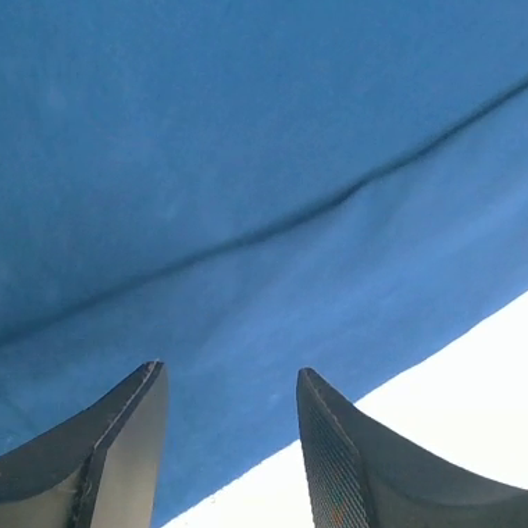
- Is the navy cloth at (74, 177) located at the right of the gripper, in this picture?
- Nope
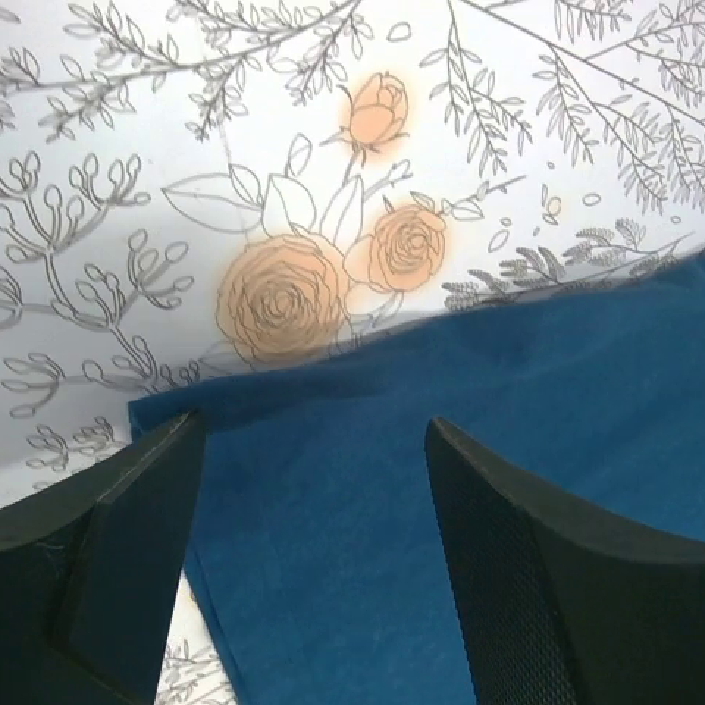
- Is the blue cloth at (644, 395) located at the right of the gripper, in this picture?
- Yep
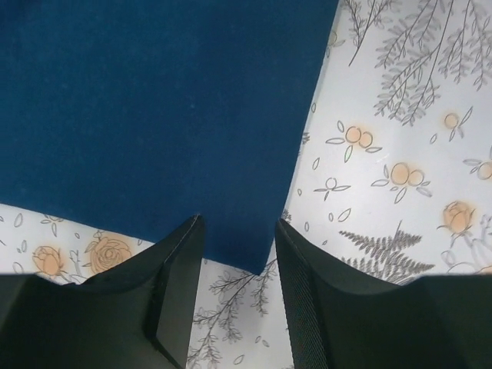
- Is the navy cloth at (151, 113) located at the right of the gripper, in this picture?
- Nope
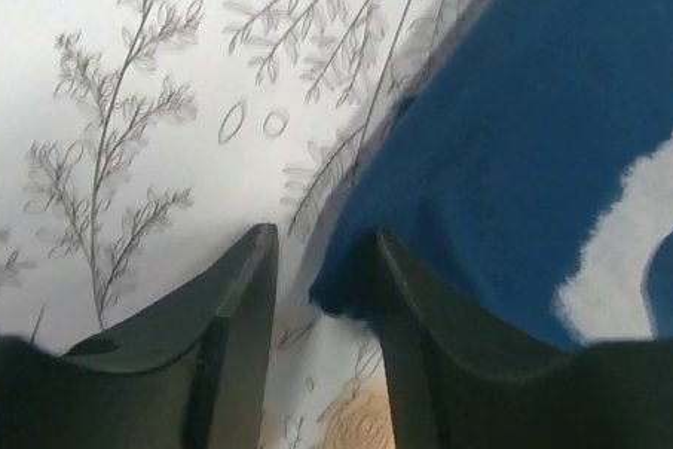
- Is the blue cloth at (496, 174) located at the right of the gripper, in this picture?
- Yep
